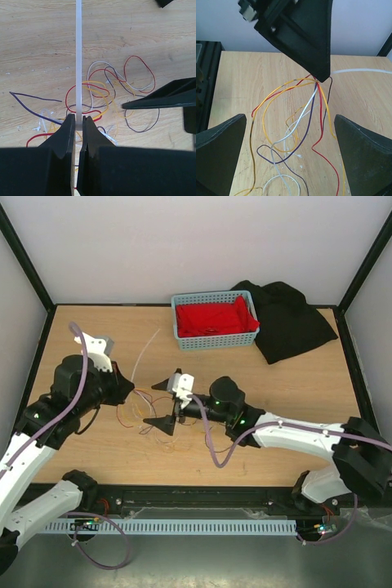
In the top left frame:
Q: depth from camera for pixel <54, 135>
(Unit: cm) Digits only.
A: 9.5
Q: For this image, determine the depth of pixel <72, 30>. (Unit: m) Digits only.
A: 0.436
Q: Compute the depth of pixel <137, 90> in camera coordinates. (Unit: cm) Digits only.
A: 48.3
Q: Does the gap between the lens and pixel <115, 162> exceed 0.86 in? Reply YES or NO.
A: YES
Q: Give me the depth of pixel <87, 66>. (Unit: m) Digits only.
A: 0.437
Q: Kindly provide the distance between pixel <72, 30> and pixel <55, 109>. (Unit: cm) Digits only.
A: 19.9
